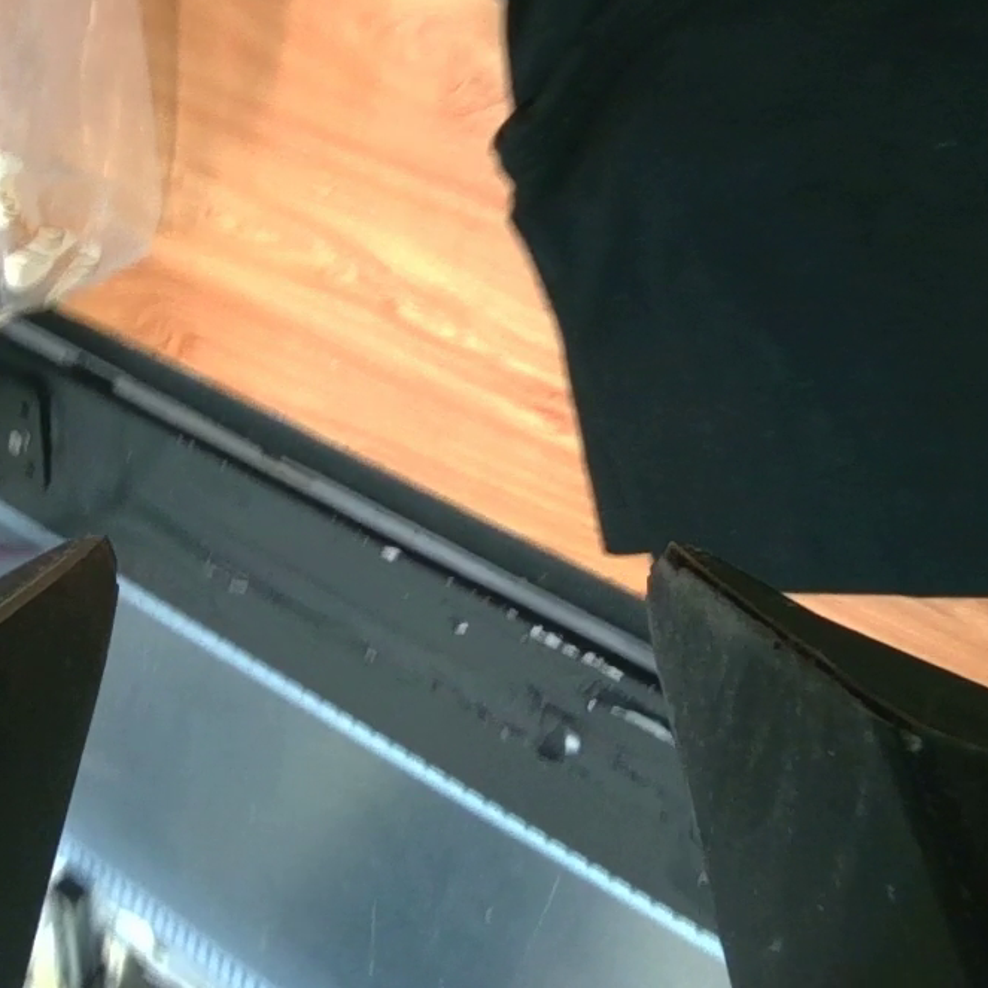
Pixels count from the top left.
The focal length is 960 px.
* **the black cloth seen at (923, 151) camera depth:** 23.8 cm
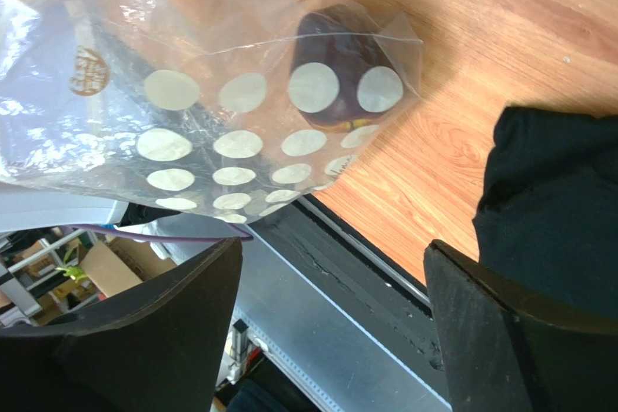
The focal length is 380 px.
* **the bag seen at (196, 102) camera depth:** 19.4 cm
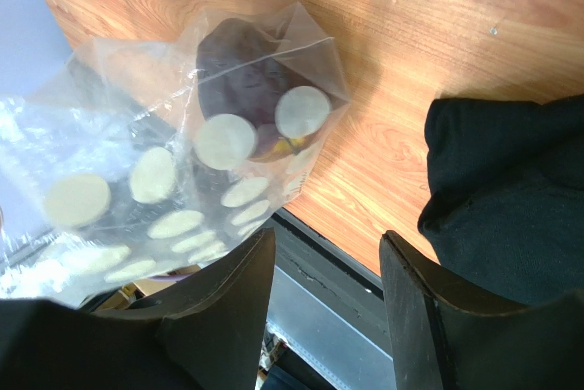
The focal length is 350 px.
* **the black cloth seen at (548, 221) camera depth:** 16.3 cm
